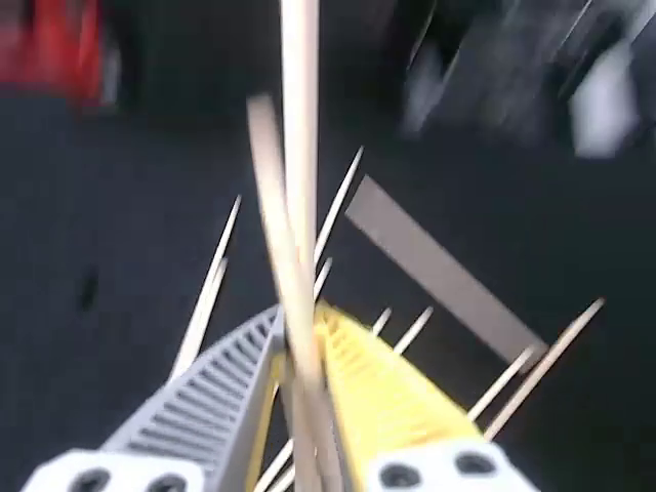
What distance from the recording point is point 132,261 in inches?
15.09

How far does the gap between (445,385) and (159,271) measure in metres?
0.238

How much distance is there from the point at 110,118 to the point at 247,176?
0.514 ft

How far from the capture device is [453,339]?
35.2cm

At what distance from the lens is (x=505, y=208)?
1.322ft

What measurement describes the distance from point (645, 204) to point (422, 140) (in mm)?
198

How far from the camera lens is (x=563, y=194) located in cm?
40.9

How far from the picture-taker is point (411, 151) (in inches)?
16.99

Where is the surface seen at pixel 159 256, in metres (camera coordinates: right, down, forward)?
(-0.130, 0.014, 0.385)

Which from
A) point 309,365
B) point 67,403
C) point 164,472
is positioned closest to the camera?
point 164,472

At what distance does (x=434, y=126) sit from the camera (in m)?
0.445

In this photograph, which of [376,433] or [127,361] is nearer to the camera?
[376,433]

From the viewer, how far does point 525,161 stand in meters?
0.425

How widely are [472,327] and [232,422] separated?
0.993ft

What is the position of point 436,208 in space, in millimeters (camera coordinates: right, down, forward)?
(103, -27, 403)

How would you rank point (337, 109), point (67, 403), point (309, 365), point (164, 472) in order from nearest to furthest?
1. point (164, 472)
2. point (309, 365)
3. point (67, 403)
4. point (337, 109)

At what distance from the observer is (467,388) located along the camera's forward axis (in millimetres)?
337

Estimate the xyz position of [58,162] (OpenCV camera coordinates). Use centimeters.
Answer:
(-23.8, -7.2, 43.2)

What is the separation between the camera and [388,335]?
354 mm

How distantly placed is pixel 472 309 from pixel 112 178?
1.081 feet

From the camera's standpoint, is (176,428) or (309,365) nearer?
(176,428)

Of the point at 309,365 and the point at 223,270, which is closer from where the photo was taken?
the point at 309,365

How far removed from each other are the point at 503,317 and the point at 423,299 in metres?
0.061
